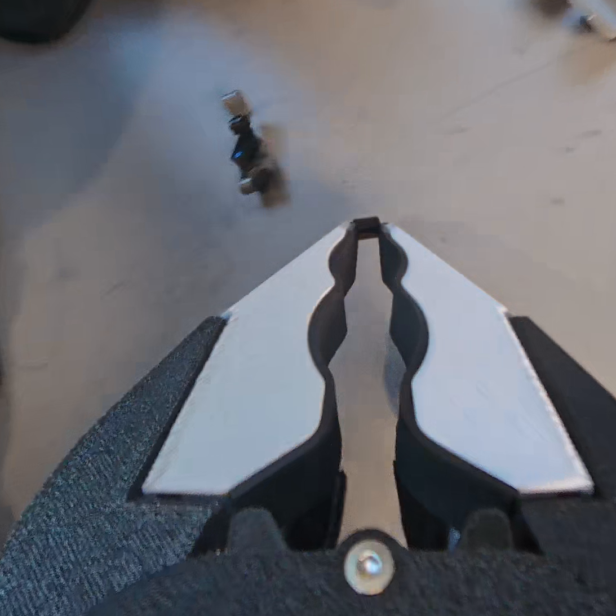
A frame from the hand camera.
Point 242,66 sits 23.0 centimeters from the camera.
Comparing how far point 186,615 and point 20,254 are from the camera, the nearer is point 186,615.
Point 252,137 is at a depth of 20.9 centimeters.
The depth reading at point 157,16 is 26.7 centimeters.
